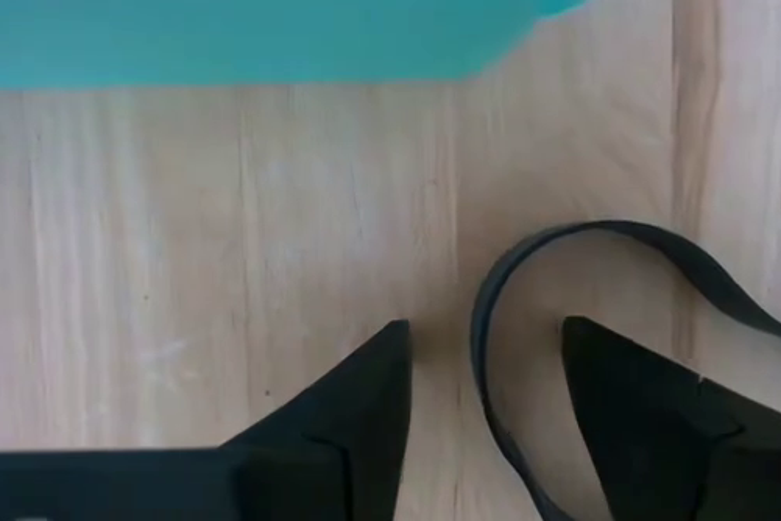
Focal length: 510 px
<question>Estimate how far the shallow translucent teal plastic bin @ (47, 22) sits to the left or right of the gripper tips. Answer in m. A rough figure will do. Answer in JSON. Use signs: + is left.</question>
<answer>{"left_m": 0.09}</answer>
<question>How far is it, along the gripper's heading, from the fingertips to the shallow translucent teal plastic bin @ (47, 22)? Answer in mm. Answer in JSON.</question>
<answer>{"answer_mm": 21}</answer>
